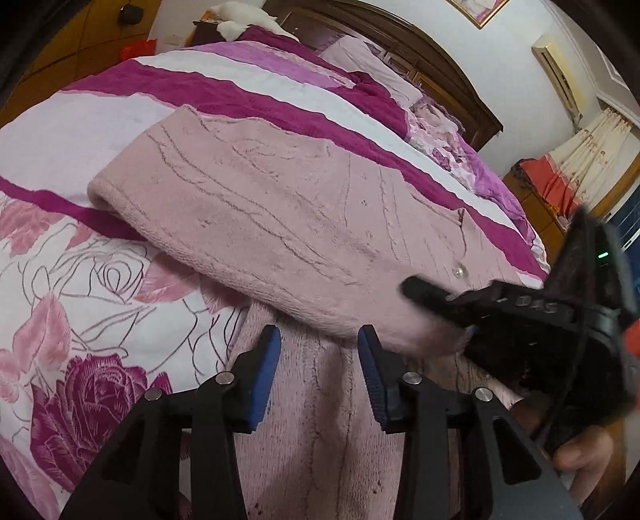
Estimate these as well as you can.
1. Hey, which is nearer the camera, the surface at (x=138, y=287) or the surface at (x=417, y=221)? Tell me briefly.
The surface at (x=138, y=287) is closest.
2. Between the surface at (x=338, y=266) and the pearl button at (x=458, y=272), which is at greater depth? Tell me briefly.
The pearl button at (x=458, y=272), by depth.
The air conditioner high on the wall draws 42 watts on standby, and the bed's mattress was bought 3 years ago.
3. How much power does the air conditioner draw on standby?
It draws 42 watts on standby.
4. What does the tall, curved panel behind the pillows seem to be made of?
Dark wood
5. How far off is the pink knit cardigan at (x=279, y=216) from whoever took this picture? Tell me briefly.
It's roughly 15.8 cm from the lens.
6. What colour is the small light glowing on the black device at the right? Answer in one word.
Green
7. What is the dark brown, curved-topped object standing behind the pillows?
A bed headboard
